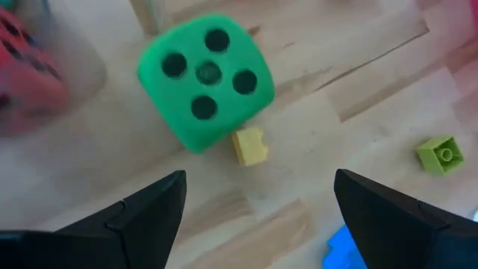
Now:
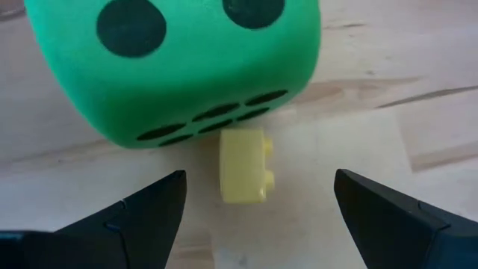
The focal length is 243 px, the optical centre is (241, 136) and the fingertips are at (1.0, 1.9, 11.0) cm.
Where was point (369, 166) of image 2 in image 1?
[317, 125]
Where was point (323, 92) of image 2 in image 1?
[283, 89]
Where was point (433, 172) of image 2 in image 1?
[353, 119]
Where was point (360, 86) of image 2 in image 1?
[301, 81]
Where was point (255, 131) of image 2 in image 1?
[252, 128]
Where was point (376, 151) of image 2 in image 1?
[319, 116]
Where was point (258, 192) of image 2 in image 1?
[262, 158]
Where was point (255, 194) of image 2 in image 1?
[261, 159]
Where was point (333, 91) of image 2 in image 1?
[288, 88]
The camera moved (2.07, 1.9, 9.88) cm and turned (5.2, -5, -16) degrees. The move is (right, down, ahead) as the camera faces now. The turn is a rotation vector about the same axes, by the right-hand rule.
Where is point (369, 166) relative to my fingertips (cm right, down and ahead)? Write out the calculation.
Same point in image 1: (317, 125)
Lens distortion: small
Corrected for the turn = (317, 125) rotated by (-5.2, 5, 16) degrees = (338, 172)
Shift in x = 338 - 369 = -31 px
Pixels from centre = 338 - 241 = 97 px
Depth = (focal length × move right - pixels from centre × move ahead) / shift = (243 × 2.07 - 97 × 9.88) / (-31) = (503.01 - 958.36) / (-31) = -455.35 / (-31) = 14.7 cm
Right of the camera = (x - centre x) × depth / focal length = (369 - 241) × 14.7 / 243 = 7.7 cm
Down from the camera = (y - centre y) × depth / focal length = (166 - 136) × 14.7 / 243 = 1.8 cm
From the fingertips = (right, down, depth) - fingertips = (7.7, 1.8, 14.7) - (1.0, 1.9, 11.0) = (6.7, -0.1, 3.7) cm
Between the fingers? no
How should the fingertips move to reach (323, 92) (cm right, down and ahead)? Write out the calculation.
Same point in image 1: (283, 89)
Lens distortion: small
Corrected for the turn = (283, 89) rotated by (-5.2, 5, 16) degrees = (313, 127)
Shift in y = 127 - 92 = 35 px
Pixels from centre = 127 - 136 = -9 px
Depth = (focal length × move down - pixels from centre × move ahead) / shift = (243 × 1.9 - (-9) × 9.88) / 35 = (461.7 - (-88.92)) / 35 = 550.62 / 35 = 15.7 cm
Right of the camera = (x - centre x) × depth / focal length = (323 - 241) × 15.7 / 243 = 5.3 cm
Down from the camera = (y - centre y) × depth / focal length = (92 - 136) × 15.7 / 243 = -2.8 cm
From the fingertips = (right, down, depth) - fingertips = (5.3, -2.8, 15.7) - (1.0, 1.9, 11.0) = (4.3, -4.7, 4.7) cm
Between the fingers? no
